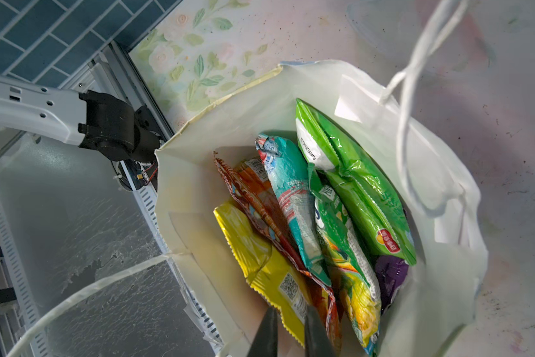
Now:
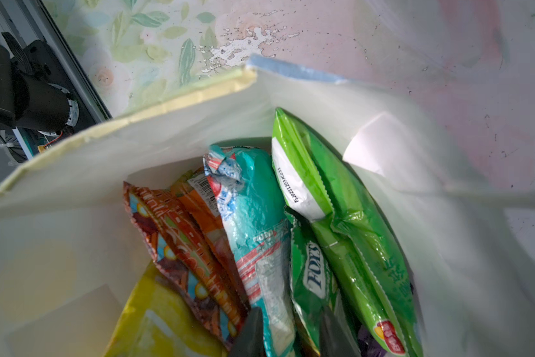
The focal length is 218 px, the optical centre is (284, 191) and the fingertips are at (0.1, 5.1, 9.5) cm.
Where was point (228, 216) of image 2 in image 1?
[271, 170]
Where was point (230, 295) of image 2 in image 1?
[274, 223]
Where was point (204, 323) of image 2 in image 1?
[259, 230]
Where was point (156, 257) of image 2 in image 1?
[231, 191]
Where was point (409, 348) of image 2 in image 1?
[403, 246]
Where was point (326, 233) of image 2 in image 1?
[336, 177]
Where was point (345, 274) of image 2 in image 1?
[351, 202]
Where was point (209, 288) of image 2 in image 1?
[261, 214]
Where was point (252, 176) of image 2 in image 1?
[285, 149]
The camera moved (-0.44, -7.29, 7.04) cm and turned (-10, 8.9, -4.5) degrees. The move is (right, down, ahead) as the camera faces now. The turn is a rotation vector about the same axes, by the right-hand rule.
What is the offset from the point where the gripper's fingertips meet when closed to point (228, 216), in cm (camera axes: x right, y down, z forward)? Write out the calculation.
Same point in image 1: (271, 170)
Lens distortion: small
Without the rotation = (271, 170) rotated by (10, -8.9, 4.5) degrees = (239, 127)
Shift in y = 127 - 216 = -89 px
Pixels from centre = 127 - 191 = -64 px
Depth = (focal length * move down - pixels from centre * move ahead) / shift = (218 * (-7.29) - (-64) * 7.04) / (-89) = (-1589.22 - (-450.56)) / (-89) = -1138.66 / (-89) = 12.8 cm
Right of the camera = (x - centre x) * depth / focal length = (228 - 284) * 12.8 / 218 = -3.3 cm
Down from the camera = (y - centre y) * depth / focal length = (216 - 191) * 12.8 / 218 = 1.5 cm
Offset = (right, down, depth) - fingertips = (-3.3, 1.5, 12.8) - (0.1, 5.1, 9.5) = (-3.4, -3.6, 3.3) cm
Between the fingers? no
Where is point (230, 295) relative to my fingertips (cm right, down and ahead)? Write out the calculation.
Same point in image 1: (274, 223)
Lens distortion: small
Without the rotation = (274, 223) rotated by (10, -8.9, 4.5) degrees = (239, 183)
Shift in y = 183 - 295 = -112 px
Pixels from centre = 183 - 191 = -8 px
Depth = (focal length * move down - pixels from centre * move ahead) / shift = (218 * (-7.29) - (-8) * 7.04) / (-112) = (-1589.22 - (-56.32)) / (-112) = -1532.9 / (-112) = 13.7 cm
Right of the camera ~ -3.4 cm
Down from the camera ~ 6.1 cm
Offset = (right, down, depth) - fingertips = (-3.4, 6.1, 13.7) - (0.1, 5.1, 9.5) = (-3.5, 1.0, 4.2) cm
Between the fingers? no
